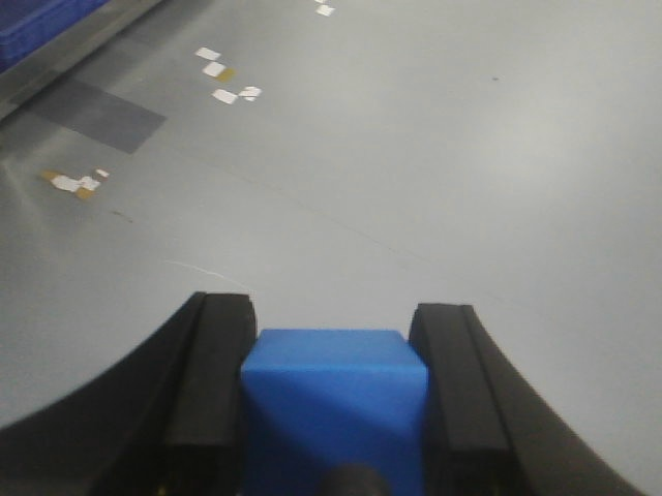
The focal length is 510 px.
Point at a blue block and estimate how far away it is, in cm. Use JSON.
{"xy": [334, 398], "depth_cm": 9.2}
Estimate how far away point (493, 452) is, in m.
0.07
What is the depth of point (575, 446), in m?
0.07
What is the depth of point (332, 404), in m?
0.09
